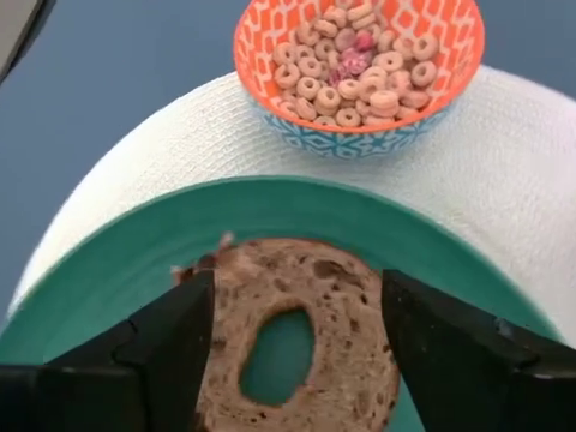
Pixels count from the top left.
Tell me the distance between the surface at (271, 199) and the brown bagel seen at (287, 330).
2.4 inches
Tell me the distance between the surface at (335, 263) and the surface at (59, 305).
5.0 inches
Tell me the distance between the surface at (204, 23) and the surface at (342, 339).
9.5 inches
Tell me the distance between the surface at (282, 120) and the surface at (304, 390).
4.5 inches
What distance is the brown bagel seen at (287, 330) from the camera at?
6.9 inches
Estimate the camera's range to the surface at (271, 199).
7.2 inches
what is distance of the surface at (304, 390) to the camera
6.0 inches
